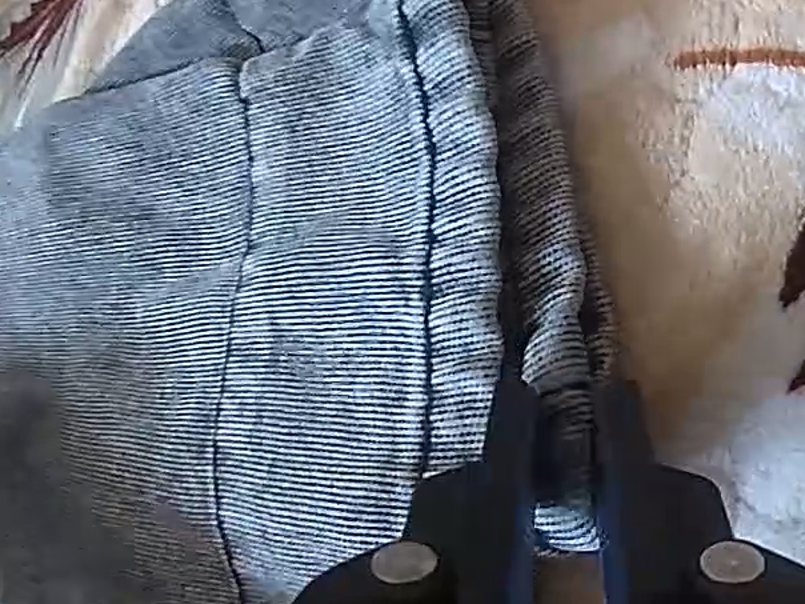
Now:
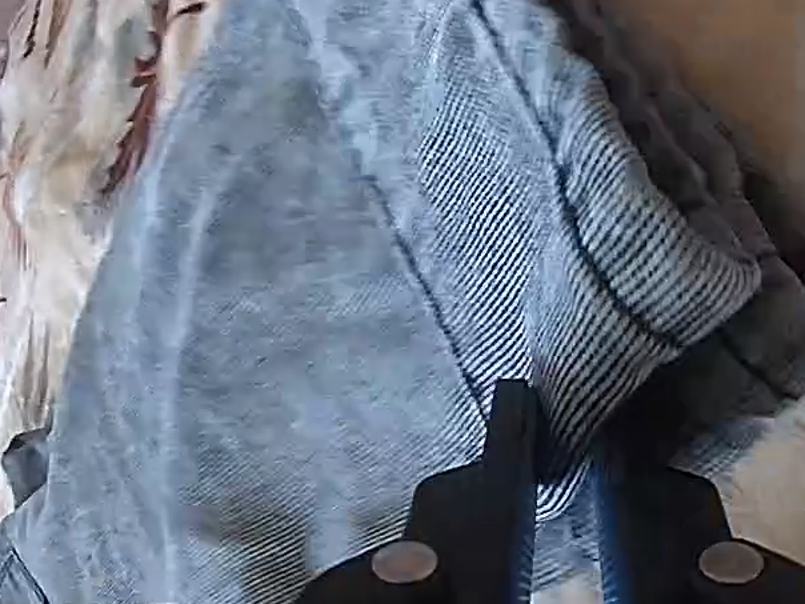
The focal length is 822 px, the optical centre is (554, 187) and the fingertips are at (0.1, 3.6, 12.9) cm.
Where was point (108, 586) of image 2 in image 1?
out of view
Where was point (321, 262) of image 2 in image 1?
[183, 284]
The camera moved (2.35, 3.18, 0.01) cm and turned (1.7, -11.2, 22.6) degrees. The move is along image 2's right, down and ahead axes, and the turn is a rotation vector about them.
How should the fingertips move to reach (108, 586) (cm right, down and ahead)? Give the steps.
Match in image 1: out of view, so can't triangulate
Estimated depth ≈ 24.8 cm
Right of the camera ≈ -16.7 cm
Down from the camera ≈ 14.9 cm
Offset = (right, down, depth) − fingertips = (-16.7, 14.9, 24.8) − (0.1, 3.6, 12.9) = (-16.8, 11.3, 11.9) cm
Would the fingertips close on that exact spot? no
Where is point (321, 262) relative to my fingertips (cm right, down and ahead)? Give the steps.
Match in image 1: (183, 284)
Lens distortion: too large to triangulate
Estimated depth ≈ 18.1 cm
Right of the camera ≈ -5.3 cm
Down from the camera ≈ 1.7 cm
Offset = (right, down, depth) − fingertips = (-5.3, 1.7, 18.1) − (0.1, 3.6, 12.9) = (-5.4, -1.9, 5.2) cm
Would the fingertips close on that exact spot? no
